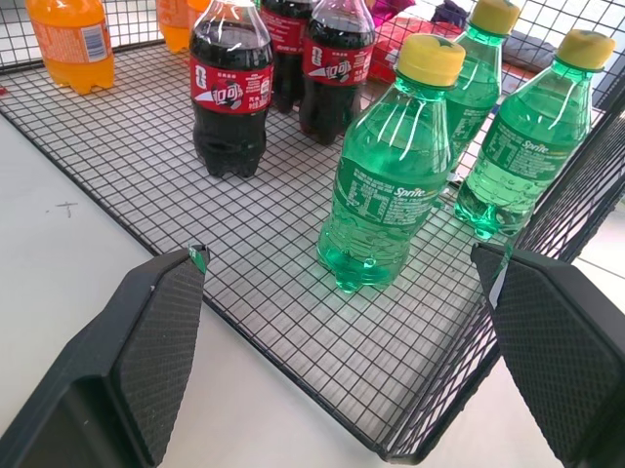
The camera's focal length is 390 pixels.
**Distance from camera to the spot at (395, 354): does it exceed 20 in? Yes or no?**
No

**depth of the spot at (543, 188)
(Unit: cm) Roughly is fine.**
29

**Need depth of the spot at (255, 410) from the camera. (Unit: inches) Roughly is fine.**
8

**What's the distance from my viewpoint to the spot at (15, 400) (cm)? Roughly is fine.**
19

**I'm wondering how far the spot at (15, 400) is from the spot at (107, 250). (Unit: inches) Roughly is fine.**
4

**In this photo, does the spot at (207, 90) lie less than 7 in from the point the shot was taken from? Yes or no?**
No

